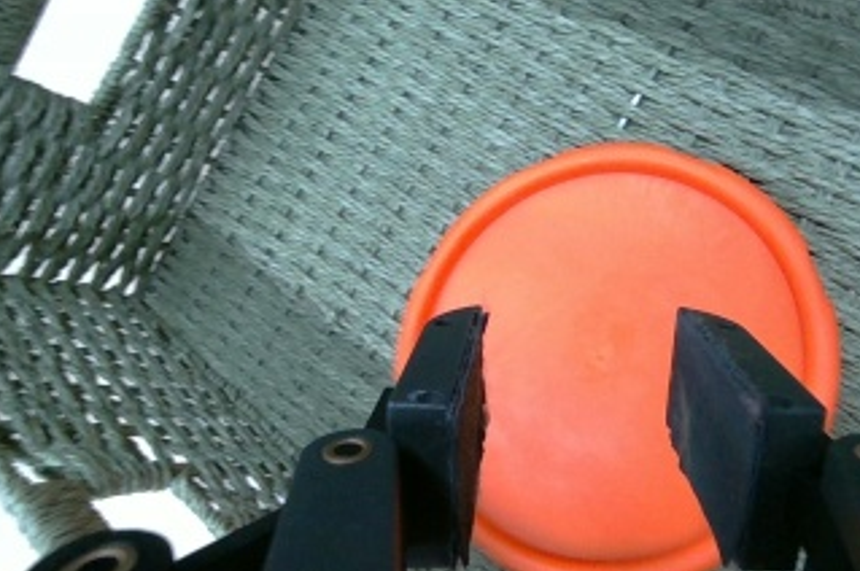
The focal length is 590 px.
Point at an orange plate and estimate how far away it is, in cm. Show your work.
Location: (626, 232)
Edge pixels: (536, 164), (717, 564)
Span in the image = √((717 - 536)² + (564 - 164)²) = 439 px
Real span ≈ 14.4 cm
Depth = focal length · real span / span in the image = 590 · 14.4 / 439 = 19.4 cm
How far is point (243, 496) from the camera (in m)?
0.21
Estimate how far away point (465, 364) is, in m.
0.08
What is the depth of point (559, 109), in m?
0.24
